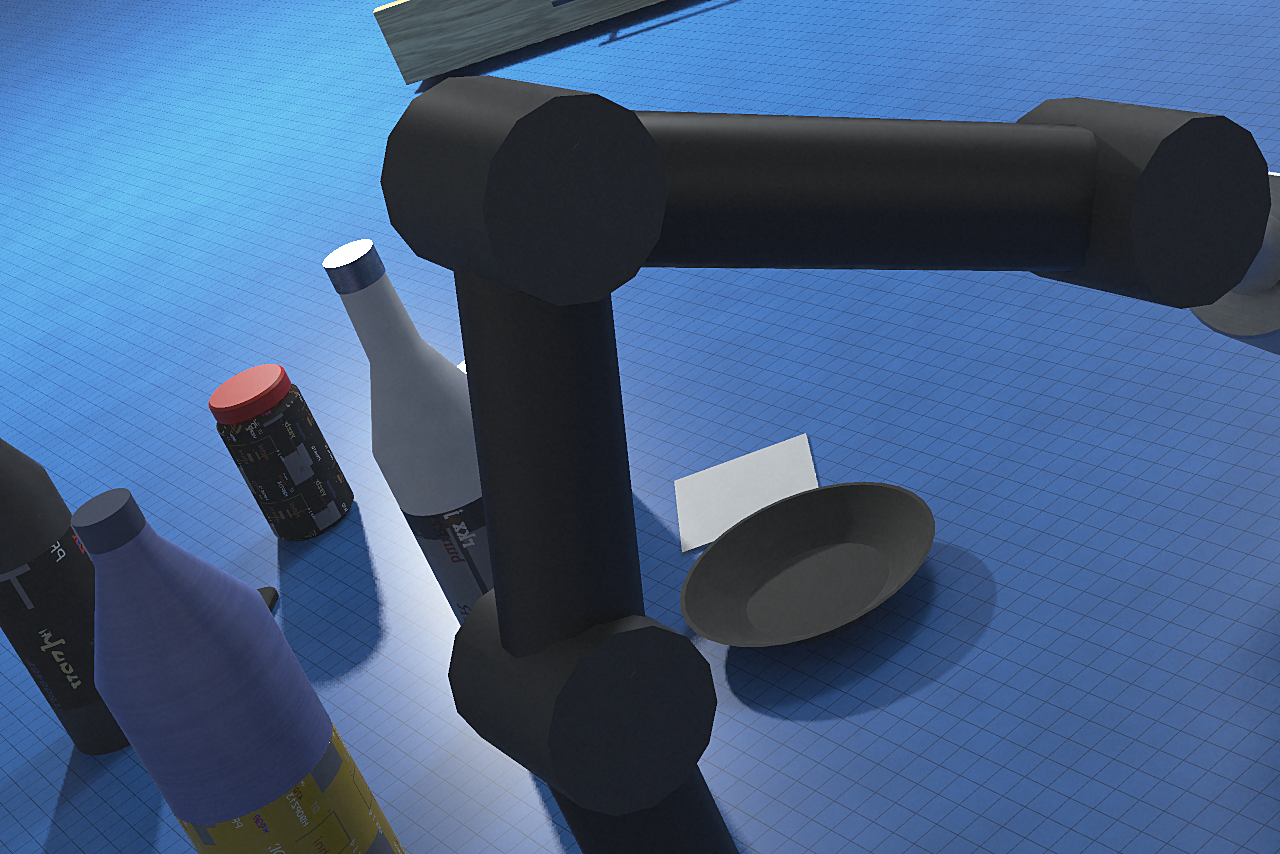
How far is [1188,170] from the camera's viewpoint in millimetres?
919

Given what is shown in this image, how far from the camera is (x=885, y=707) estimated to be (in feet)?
3.920

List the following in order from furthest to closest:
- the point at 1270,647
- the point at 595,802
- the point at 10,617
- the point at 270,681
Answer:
the point at 10,617, the point at 1270,647, the point at 270,681, the point at 595,802

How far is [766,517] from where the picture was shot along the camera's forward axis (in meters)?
1.368

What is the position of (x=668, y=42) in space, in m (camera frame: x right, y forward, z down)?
(0.030, 2.305, -0.401)

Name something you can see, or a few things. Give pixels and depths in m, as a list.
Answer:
- bottle (218, 699): 1.022 m
- tile (740, 490): 1.449 m

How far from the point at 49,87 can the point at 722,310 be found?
71.34 inches

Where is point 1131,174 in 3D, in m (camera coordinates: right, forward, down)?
(0.202, 0.909, -0.104)

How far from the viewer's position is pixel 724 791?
118.6 centimetres

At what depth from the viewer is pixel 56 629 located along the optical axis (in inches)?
56.26

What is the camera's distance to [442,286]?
196.2cm

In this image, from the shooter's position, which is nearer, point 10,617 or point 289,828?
point 289,828

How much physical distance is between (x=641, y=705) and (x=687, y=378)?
2.384 ft

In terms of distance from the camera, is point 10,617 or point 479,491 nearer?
point 479,491

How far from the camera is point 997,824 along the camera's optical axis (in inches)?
42.55

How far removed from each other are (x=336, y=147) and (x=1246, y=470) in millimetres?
1398

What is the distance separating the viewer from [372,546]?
158.5 cm

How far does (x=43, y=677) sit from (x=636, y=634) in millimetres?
676
